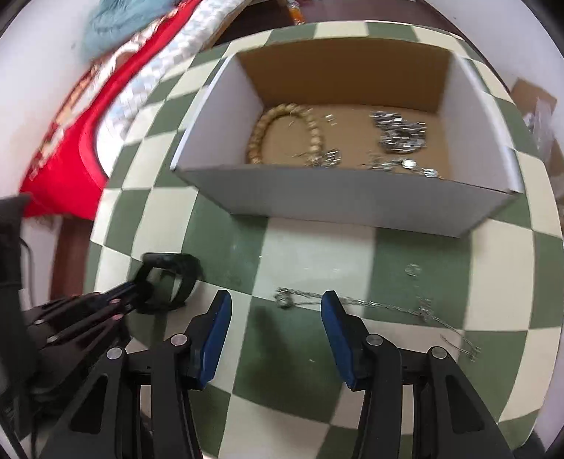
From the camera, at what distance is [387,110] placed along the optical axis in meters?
0.17

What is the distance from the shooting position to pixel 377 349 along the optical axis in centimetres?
6.3

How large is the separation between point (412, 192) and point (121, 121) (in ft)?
1.56

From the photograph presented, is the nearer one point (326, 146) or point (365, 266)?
point (365, 266)

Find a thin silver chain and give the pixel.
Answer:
[372, 303]

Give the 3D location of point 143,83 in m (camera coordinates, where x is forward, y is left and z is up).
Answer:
(0.355, 0.299, 0.324)

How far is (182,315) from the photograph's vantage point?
0.548 ft

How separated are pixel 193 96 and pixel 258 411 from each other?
363mm

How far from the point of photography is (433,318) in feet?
0.38

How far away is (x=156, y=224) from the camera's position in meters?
0.20

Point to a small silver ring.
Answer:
(413, 270)

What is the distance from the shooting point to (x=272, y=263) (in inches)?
6.23

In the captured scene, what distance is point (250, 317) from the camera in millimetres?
151

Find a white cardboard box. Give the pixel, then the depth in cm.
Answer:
(333, 197), 11.6 cm

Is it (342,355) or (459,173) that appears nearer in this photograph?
(342,355)

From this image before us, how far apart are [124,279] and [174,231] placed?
0.09 meters

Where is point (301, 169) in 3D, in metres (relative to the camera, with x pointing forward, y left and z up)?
(0.094, -0.008, 0.026)

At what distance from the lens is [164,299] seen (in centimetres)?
17.6

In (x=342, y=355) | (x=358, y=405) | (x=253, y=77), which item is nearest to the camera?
(x=342, y=355)

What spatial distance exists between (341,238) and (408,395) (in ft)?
0.40

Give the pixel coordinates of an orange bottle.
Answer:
(296, 9)

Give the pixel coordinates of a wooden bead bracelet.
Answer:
[281,133]
